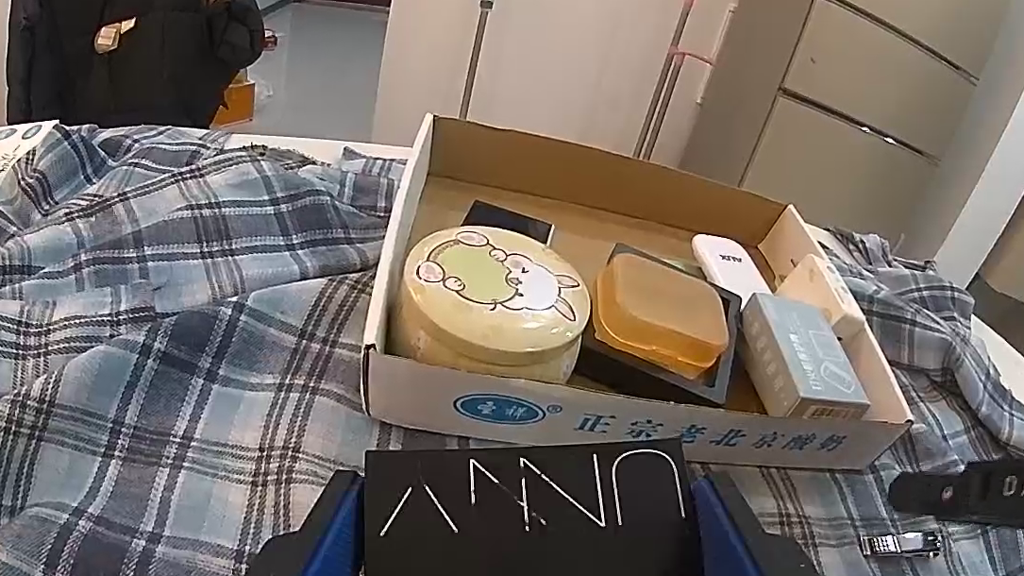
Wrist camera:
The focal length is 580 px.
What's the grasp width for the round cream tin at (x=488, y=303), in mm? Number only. 67
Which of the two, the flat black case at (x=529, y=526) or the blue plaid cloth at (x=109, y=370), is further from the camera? blue plaid cloth
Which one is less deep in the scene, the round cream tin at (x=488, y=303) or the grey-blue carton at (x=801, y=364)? round cream tin
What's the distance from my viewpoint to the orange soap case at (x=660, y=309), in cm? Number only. 23.5
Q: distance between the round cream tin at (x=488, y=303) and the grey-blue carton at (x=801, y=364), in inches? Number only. 5.5
